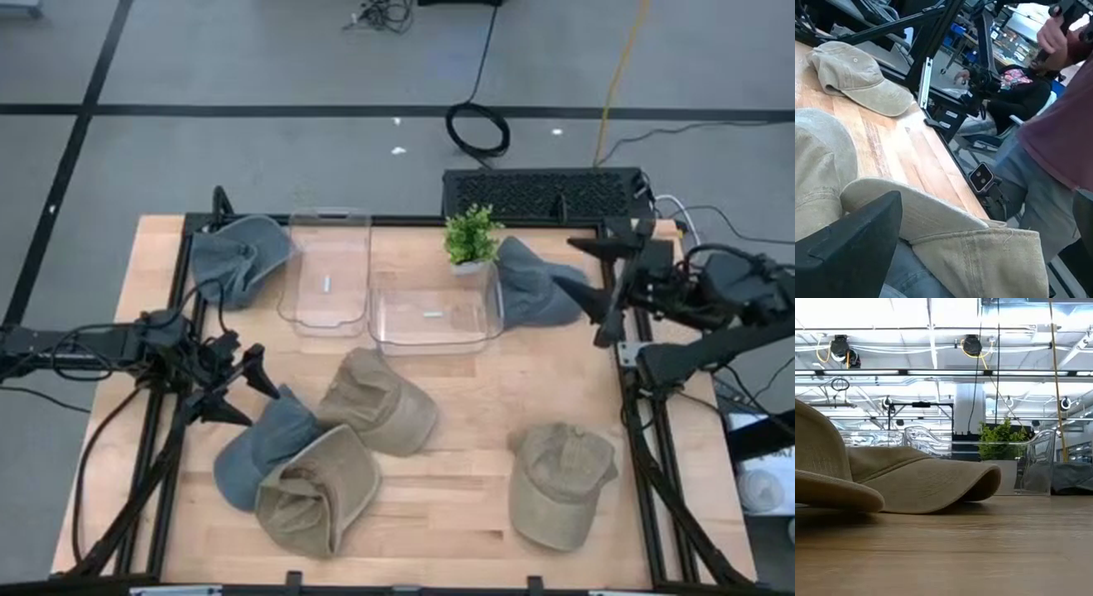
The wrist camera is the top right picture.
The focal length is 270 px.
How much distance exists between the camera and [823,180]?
8.83 inches

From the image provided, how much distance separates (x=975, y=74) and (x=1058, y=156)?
41.9 centimetres

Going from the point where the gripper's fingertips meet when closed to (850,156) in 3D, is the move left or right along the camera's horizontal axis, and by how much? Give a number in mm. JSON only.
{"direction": "left", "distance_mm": 112}

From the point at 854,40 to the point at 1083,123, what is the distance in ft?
1.977

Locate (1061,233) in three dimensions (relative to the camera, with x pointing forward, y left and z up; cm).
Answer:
(66.6, -30.1, -21.8)

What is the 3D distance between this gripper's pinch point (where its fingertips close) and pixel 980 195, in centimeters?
37.9

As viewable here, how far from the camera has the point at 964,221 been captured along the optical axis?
201 millimetres

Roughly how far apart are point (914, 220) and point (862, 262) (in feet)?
0.482

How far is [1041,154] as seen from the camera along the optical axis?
0.676 metres

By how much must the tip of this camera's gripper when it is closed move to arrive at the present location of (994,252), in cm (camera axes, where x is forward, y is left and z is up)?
(8.1, -2.0, -5.5)

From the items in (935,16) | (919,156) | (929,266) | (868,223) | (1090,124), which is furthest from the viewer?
(935,16)

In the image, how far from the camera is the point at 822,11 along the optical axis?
0.961m

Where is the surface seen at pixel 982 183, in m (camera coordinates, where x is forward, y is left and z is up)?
(0.480, -0.070, -0.062)

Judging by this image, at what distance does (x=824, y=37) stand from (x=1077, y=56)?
614 mm

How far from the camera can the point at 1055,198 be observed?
0.656 meters

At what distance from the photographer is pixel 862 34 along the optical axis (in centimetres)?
69.4

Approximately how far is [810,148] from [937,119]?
2.214ft

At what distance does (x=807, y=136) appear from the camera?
255 mm

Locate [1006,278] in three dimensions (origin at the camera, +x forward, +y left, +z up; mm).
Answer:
(186, -44, -92)

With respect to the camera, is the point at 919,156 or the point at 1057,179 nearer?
the point at 919,156

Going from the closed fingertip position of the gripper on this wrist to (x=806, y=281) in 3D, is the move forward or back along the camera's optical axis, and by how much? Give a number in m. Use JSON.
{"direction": "back", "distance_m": 0.055}

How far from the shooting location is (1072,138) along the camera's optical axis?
629 mm

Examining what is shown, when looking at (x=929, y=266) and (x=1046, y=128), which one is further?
(x=1046, y=128)

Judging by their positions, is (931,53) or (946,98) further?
(946,98)

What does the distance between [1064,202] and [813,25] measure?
762 mm

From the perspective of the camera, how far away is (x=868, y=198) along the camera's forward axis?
0.229m

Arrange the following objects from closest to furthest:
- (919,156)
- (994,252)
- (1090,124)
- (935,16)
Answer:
1. (994,252)
2. (919,156)
3. (1090,124)
4. (935,16)
